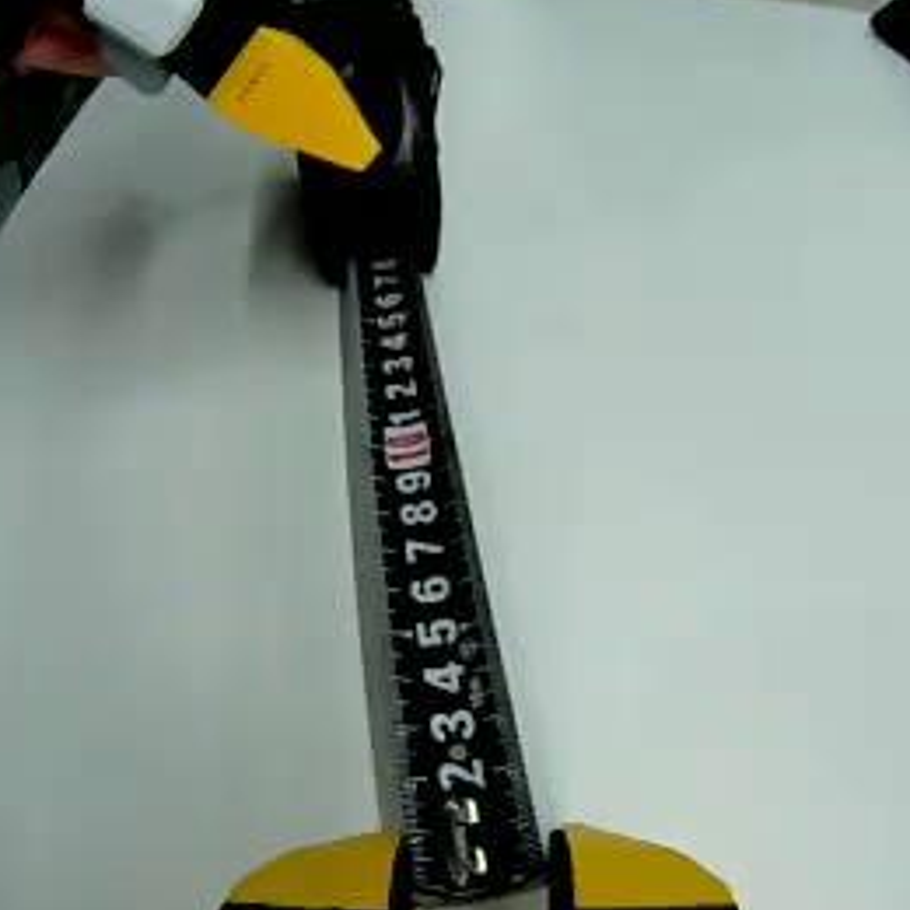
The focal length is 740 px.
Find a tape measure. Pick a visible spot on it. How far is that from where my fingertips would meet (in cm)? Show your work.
Where the fingertips would meet: at (504, 798), depth ≈ 12.5 cm
Tape measure: at (428, 624), depth ≈ 15.2 cm
Ahead = object depth - fingertip depth = 15.2 - 12.5 = 2.7 cm
Right of the fingertips ≈ -1.5 cm
Down from the fingertips ≈ -2.7 cm
Total distance = sqrt(ahead^2 + right^2 + down^2) = sqrt(2.7^2 + (-1.5)^2 + (-2.7)^2) = 4.1 cm
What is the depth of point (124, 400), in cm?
21.5
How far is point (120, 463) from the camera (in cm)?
19.8
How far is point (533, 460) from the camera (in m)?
0.195
